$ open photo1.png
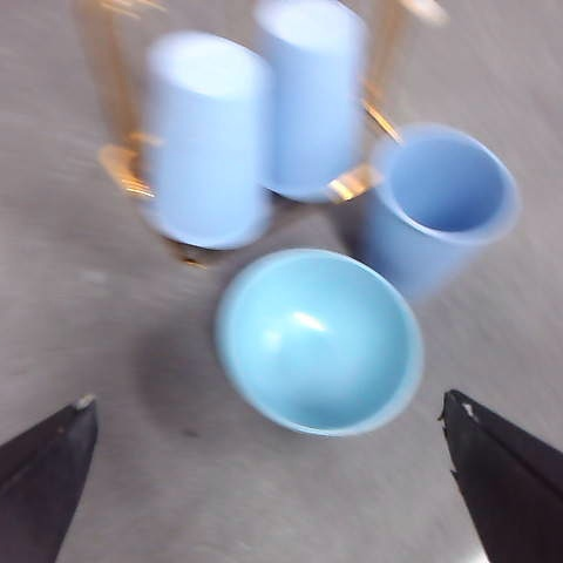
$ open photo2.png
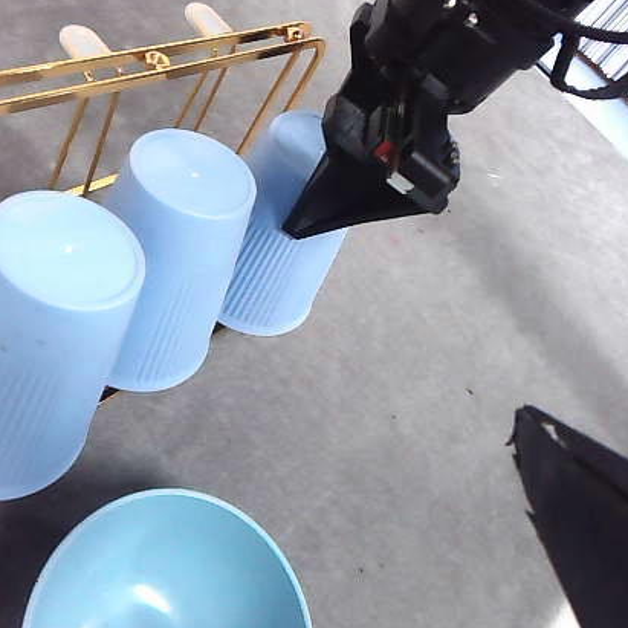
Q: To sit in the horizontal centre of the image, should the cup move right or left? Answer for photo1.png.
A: Left
